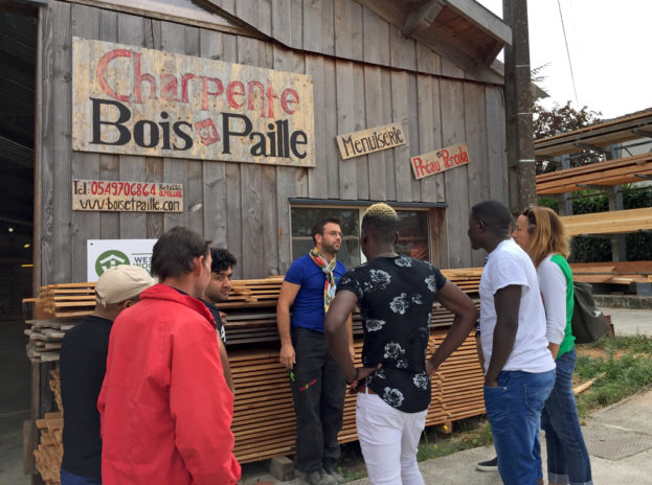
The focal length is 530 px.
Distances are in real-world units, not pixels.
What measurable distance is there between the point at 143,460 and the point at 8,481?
4270 mm

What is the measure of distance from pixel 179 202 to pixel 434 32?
410 cm

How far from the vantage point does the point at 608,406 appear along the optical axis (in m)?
6.25

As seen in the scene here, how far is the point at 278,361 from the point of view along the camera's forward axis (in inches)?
192

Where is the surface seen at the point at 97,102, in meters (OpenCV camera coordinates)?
(-2.13, -1.31, 4.99)

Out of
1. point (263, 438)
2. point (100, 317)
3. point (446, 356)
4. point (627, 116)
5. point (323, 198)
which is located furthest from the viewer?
point (627, 116)

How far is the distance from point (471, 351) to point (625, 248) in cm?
1356

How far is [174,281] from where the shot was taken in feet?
6.81

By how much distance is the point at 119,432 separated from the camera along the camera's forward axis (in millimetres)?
1920

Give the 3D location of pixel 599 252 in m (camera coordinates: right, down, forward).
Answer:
(9.59, 0.35, 18.73)

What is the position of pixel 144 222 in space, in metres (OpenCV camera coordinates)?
(-1.75, -0.20, 5.15)

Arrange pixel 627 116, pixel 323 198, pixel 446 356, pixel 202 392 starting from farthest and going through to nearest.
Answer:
1. pixel 627 116
2. pixel 323 198
3. pixel 446 356
4. pixel 202 392

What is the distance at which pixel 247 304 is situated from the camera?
457cm

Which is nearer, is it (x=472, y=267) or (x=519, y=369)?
(x=519, y=369)

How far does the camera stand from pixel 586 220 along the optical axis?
1667 cm

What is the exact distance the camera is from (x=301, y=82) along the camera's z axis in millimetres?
6074

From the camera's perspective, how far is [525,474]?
2.87 metres

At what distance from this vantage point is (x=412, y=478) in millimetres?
2812

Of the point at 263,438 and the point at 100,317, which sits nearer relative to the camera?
the point at 100,317

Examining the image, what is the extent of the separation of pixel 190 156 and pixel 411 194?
110 inches

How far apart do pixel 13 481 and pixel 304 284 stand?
3416mm

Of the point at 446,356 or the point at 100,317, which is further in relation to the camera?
the point at 446,356

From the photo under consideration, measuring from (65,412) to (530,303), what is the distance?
251 cm
